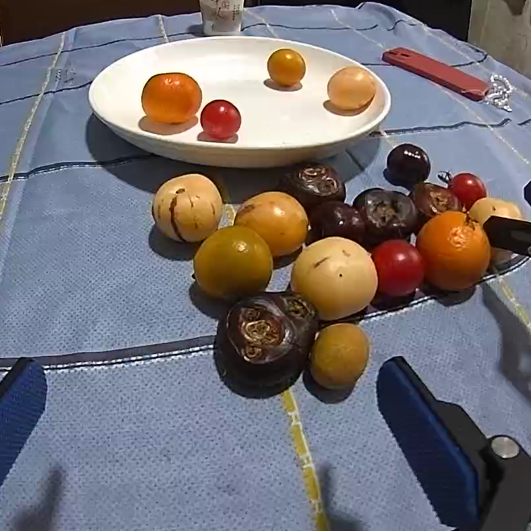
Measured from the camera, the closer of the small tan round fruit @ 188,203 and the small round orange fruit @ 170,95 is the small tan round fruit.
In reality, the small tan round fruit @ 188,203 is 0.04 metres wide.
